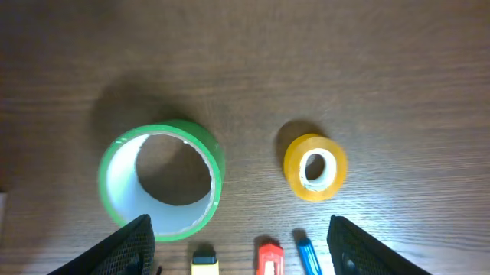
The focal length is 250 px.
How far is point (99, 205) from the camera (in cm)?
23.4
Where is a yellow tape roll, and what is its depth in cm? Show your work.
Location: (315, 190)
Opposite edges: (302, 198), (326, 138)
Apparent size = √((326 − 302)² + (198 − 138)²) = 65 px
Actual size ≈ 5.6 cm
Depth = focal length × actual size ÷ apparent size = 250 × 5.6 ÷ 65 = 21.5 cm
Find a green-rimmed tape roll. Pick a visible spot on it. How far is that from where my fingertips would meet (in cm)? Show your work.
Where the fingertips would meet: at (242, 227), depth ≈ 9.5 cm
Green-rimmed tape roll: at (178, 221), depth ≈ 20.4 cm
Forward = object depth − fingertip depth = 20.4 − 9.5 = 10.9 cm
Right of the fingertips ≈ -5.3 cm
Down from the fingertips ≈ 3.5 cm
Total distance = √(forward² + right² + down²) = √(10.9² + (-5.3)² + 3.5²) = 12.6 cm
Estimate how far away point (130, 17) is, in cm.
20.9
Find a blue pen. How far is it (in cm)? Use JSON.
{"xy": [305, 245], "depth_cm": 23.1}
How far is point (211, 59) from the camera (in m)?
0.215
